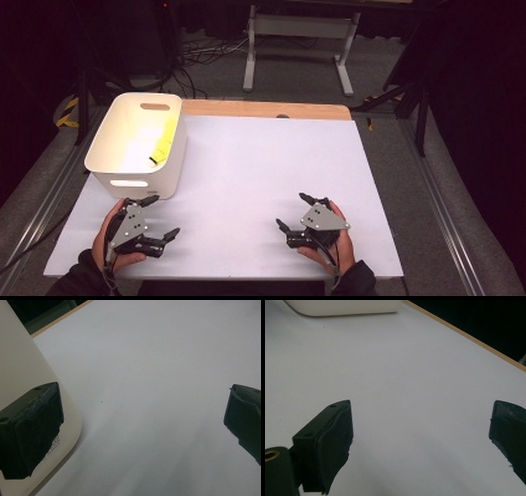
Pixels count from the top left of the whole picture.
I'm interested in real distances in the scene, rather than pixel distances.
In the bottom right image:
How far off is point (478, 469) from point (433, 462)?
45 millimetres

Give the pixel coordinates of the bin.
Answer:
(347,306)

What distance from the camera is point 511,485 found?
0.159 metres

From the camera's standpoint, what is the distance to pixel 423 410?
207mm

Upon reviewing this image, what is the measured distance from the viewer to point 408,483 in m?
0.142

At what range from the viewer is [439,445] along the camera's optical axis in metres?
0.175

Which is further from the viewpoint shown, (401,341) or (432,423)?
(401,341)

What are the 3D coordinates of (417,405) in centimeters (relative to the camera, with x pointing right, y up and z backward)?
(2.6, -0.9, -21.1)

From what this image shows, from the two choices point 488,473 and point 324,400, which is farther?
point 324,400

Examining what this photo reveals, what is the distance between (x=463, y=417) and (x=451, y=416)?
0.055ft

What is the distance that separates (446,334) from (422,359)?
0.155 meters

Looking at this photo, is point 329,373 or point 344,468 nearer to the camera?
point 344,468

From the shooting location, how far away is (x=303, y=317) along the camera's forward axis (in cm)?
31.1

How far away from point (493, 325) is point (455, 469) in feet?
5.418

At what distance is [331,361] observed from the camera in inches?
9.35

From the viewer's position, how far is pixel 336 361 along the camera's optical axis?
241 mm

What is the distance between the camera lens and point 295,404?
176 millimetres

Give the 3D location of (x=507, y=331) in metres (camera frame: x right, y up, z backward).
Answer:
(0.935, 0.555, -1.415)
